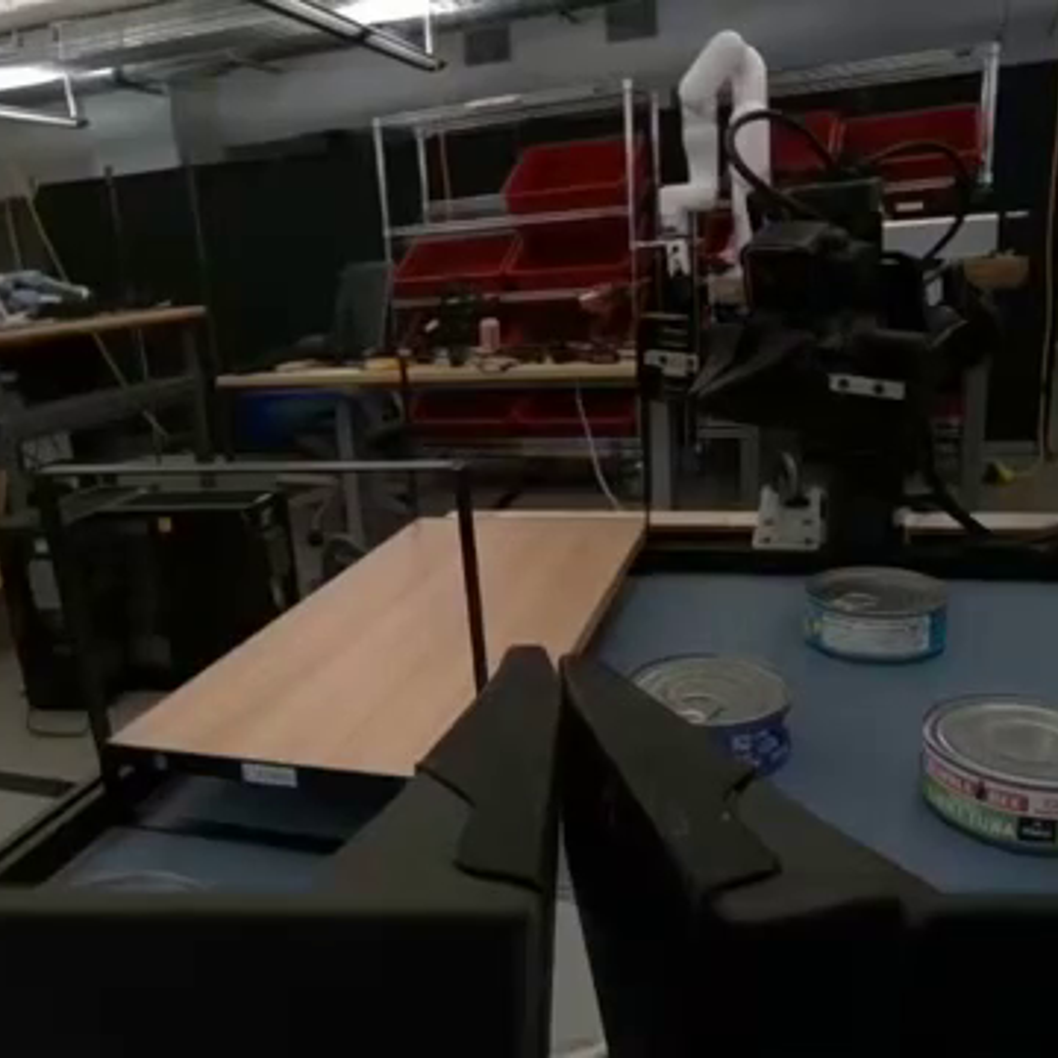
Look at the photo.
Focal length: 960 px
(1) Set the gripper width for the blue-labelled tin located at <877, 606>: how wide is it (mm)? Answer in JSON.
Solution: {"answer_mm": 76}
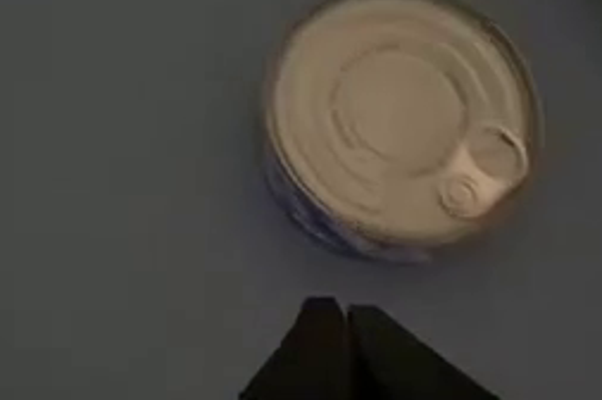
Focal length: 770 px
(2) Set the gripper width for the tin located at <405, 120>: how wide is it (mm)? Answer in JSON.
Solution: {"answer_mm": 82}
